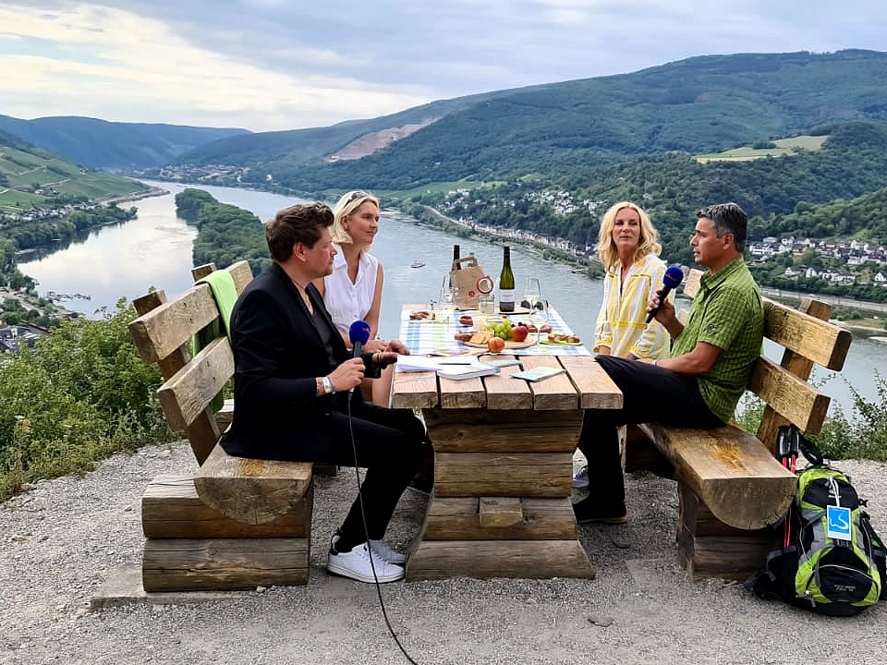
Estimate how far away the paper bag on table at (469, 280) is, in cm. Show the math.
Opposite edges: (471, 256), (471, 310)
Physical size ~ 34.2 cm
Size in the image = 310 - 256 = 54 px
Focal length ~ 850 px
Depth = focal length * physical size / size in the image = 850 * 34.2 / 54 = 538.3 cm
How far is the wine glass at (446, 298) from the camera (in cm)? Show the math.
Opposite edges: (448, 272), (446, 318)
Physical size ~ 29.3 cm
Size in the image = sqrt((448 - 446)**2 + (318 - 272)**2) = 46 px
Depth = focal length * physical size / size in the image = 850 * 29.3 / 46 = 541.4 cm
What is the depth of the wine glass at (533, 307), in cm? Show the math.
Opposite edges: (526, 279), (545, 325)
Physical size ~ 31.2 cm
Size in the image = sqrt((545 - 526)**2 + (325 - 279)**2) = 50 px
Depth = focal length * physical size / size in the image = 850 * 31.2 / 50 = 530.4 cm
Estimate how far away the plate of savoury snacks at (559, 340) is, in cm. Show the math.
Opposite edges: (542, 340), (582, 344)
Physical size ~ 20.1 cm
Size in the image = sqrt((582 - 542)**2 + (344 - 340)**2) = 40 px
Depth = focal length * physical size / size in the image = 850 * 20.1 / 40 = 427.1 cm
